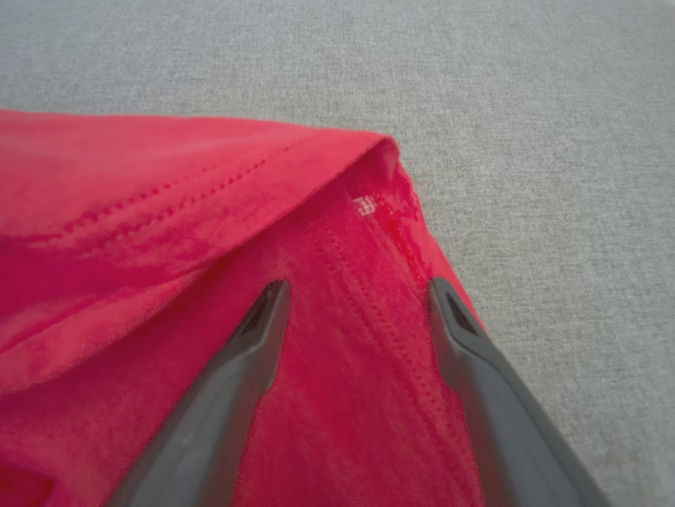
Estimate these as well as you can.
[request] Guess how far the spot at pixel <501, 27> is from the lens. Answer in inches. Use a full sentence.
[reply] Looking through the camera, the spot at pixel <501, 27> is about 7.1 in away.
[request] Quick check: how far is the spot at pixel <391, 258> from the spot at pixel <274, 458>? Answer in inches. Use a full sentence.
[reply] Measured point to point, the spot at pixel <391, 258> and the spot at pixel <274, 458> are 2.8 in apart.
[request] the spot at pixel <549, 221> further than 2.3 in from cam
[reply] yes
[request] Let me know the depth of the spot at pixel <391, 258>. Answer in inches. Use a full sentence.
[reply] The camera sees the spot at pixel <391, 258> at a depth of 4.6 in.
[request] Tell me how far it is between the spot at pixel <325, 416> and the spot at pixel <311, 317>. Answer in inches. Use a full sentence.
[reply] The distance from the spot at pixel <325, 416> to the spot at pixel <311, 317> is 1.2 in.
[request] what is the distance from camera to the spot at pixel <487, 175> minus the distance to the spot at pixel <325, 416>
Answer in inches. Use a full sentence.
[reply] The camera's distance to the spot at pixel <487, 175> is greater than its distance to the spot at pixel <325, 416> by 1.4 in.
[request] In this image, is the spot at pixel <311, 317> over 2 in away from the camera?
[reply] yes
